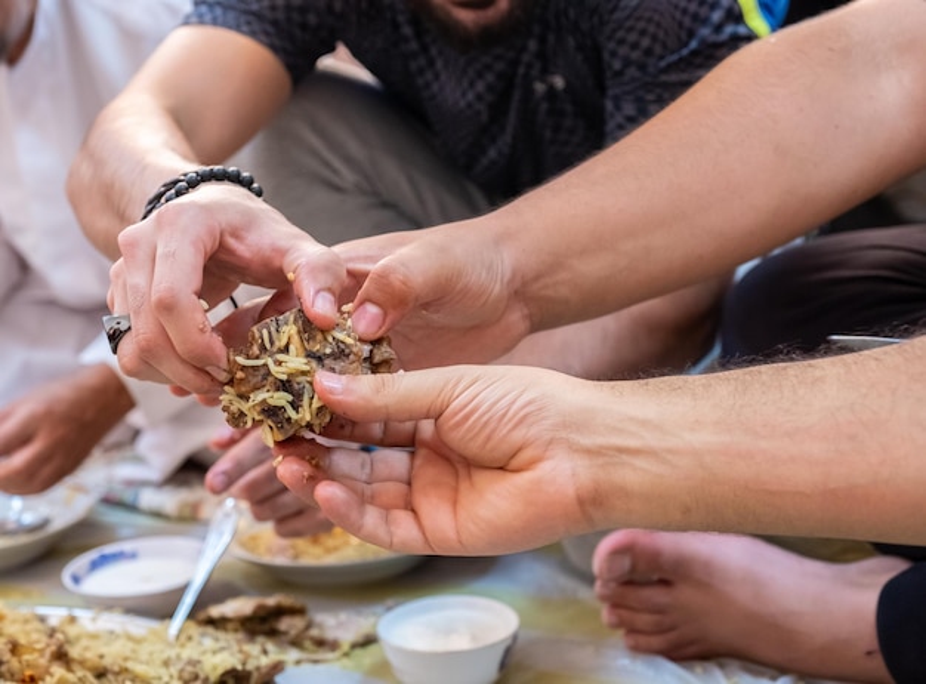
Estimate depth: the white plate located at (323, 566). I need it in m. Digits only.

1.63

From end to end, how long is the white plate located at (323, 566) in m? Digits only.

0.18

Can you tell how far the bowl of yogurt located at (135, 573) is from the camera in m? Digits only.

1.68

